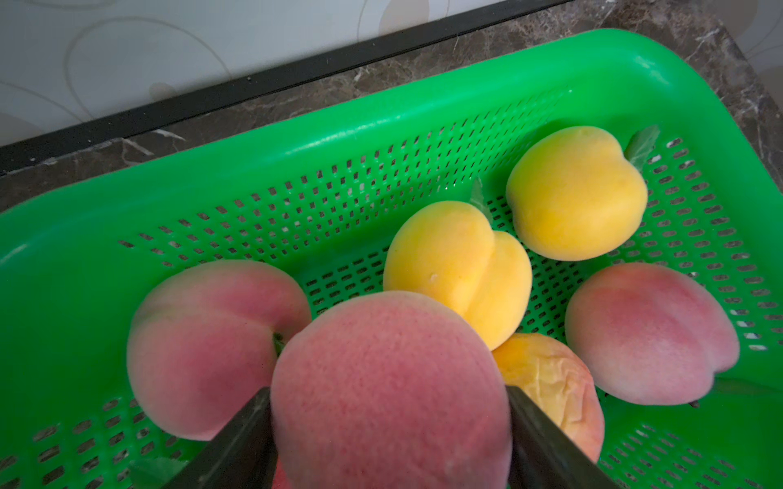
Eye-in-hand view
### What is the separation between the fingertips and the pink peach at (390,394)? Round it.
Around 3 centimeters, I'd say.

